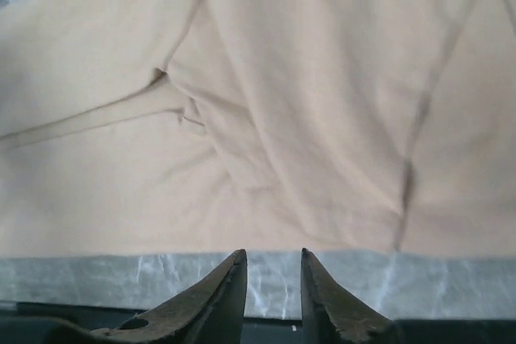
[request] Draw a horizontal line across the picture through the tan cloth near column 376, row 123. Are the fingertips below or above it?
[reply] The fingertips appear below the tan cloth near column 376, row 123 in the picture.
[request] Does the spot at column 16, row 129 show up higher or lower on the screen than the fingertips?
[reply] The spot at column 16, row 129 is higher in the photo.
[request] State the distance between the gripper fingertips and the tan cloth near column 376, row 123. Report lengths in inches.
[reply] Looks like 5in.
